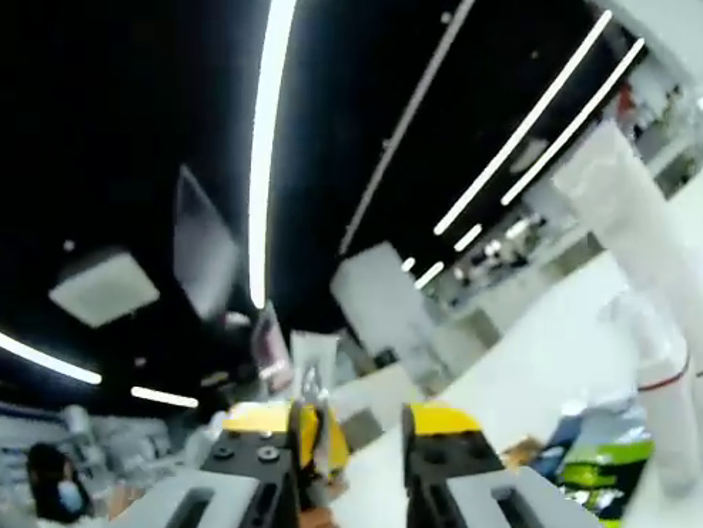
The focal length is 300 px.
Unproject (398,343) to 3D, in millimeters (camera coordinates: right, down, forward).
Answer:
(704, 1184, 4398)

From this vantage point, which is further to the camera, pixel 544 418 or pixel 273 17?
pixel 273 17

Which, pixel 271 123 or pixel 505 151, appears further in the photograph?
pixel 505 151

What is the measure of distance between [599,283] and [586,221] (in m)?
0.548

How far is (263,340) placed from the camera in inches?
35.63

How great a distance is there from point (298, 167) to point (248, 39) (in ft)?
4.815

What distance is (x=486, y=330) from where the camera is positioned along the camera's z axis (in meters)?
2.946

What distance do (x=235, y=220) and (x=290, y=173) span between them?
71.6 centimetres

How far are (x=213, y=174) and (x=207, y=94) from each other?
29.64 inches

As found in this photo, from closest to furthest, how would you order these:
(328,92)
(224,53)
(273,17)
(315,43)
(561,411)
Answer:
(561,411) → (273,17) → (224,53) → (315,43) → (328,92)

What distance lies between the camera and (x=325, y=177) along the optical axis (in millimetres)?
3187

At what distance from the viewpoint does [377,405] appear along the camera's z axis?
1928 mm

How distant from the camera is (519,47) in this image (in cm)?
245.0

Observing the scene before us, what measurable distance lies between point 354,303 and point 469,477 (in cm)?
479.6

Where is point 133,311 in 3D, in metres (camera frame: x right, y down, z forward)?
(-2.359, 0.501, 2.628)

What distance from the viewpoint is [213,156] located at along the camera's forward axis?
7.074 feet

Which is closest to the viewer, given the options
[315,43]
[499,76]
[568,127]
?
[315,43]

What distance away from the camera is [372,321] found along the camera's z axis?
4.568 metres

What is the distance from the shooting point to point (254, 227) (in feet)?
9.211

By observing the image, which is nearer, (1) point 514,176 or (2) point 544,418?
(2) point 544,418

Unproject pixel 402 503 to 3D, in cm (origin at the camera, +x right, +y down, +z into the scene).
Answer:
(5.6, 26.2, 25.3)

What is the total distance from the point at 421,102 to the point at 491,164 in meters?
1.775

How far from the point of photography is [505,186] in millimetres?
4073
